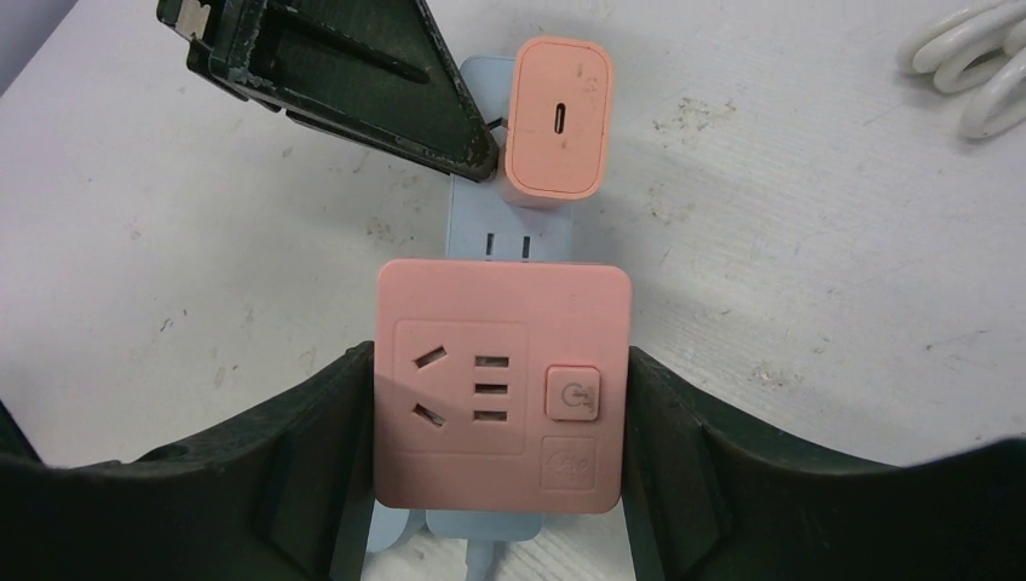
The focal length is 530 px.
### If someone denied that the light blue power strip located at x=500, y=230 is farther from the camera than the square pink plug-in adapter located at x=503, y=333, would they be right or wrong?
A: right B: wrong
B

### If the square pink plug-in adapter is ranked as less distant from the camera than the light blue power strip, is that ranking wrong or correct?
A: correct B: wrong
A

